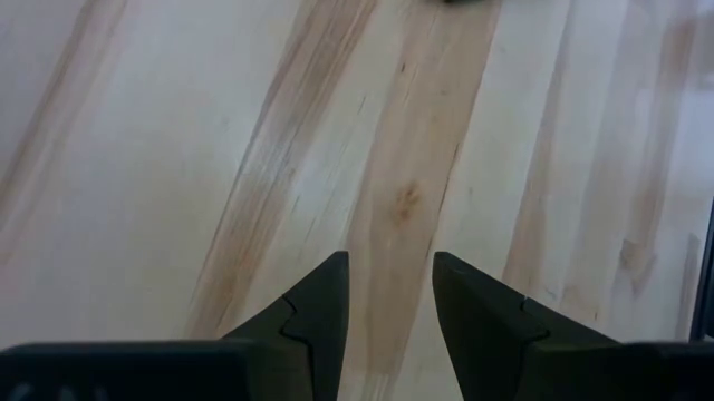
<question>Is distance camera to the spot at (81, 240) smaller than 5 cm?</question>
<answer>no</answer>
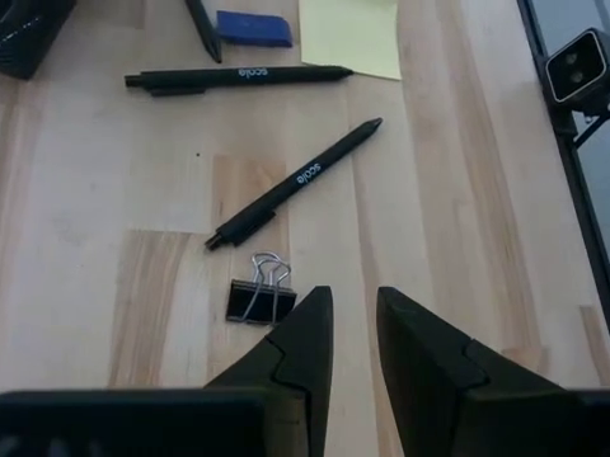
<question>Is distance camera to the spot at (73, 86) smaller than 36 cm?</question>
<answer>yes</answer>
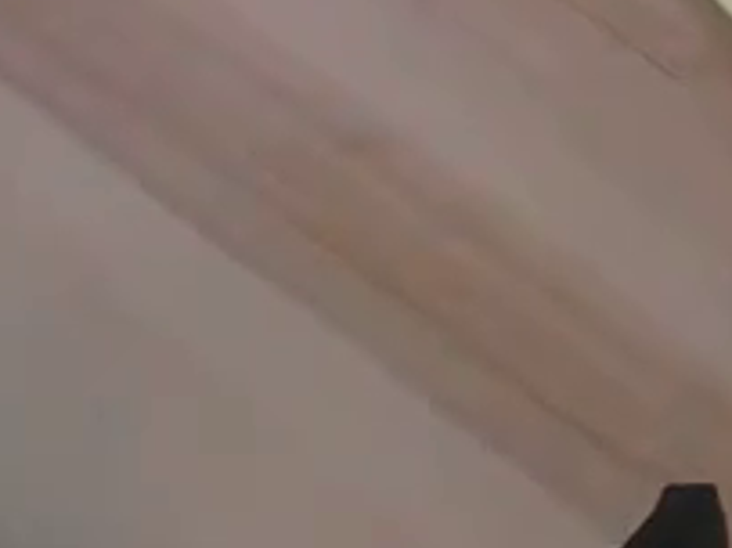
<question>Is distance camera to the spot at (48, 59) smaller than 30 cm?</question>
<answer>yes</answer>
